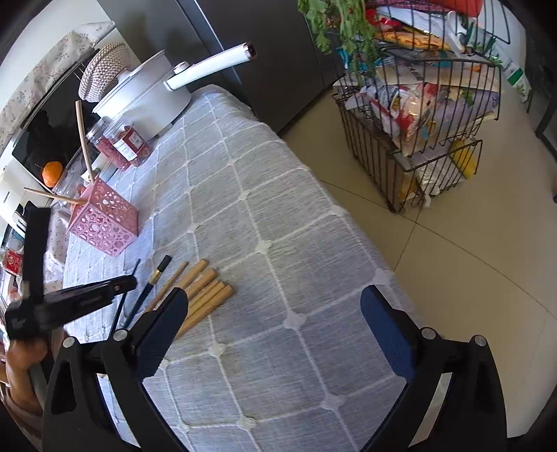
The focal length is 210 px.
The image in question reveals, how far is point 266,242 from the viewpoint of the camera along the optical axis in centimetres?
19.4

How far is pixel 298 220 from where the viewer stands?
193mm

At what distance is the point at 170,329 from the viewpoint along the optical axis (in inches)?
3.16

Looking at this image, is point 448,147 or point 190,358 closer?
point 190,358

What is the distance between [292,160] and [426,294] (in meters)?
0.42

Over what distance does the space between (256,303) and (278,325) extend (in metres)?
0.03

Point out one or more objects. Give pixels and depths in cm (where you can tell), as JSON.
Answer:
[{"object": "orange", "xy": [52, 173]}, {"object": "white pot", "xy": [146, 97], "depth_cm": 34.1}, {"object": "black wire rack", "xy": [418, 115]}, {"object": "holder", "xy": [103, 223], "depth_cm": 23.0}, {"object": "wooden chopsticks", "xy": [205, 285], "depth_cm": 19.3}]

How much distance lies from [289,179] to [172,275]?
16.6 centimetres

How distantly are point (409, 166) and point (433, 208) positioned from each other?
0.26 meters

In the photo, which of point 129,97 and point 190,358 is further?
point 129,97

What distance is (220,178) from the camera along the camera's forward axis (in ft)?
0.87

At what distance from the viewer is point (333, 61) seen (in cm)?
72.6

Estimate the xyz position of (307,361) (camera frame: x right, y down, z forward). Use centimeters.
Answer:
(2.4, 9.5, 13.3)

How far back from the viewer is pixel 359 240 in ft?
0.54

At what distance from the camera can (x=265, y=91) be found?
22.71 inches

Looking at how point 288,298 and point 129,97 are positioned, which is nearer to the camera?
point 288,298

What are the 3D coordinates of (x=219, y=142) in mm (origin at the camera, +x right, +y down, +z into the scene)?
(-87, -138, 311)

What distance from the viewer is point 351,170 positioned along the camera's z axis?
59.0 centimetres
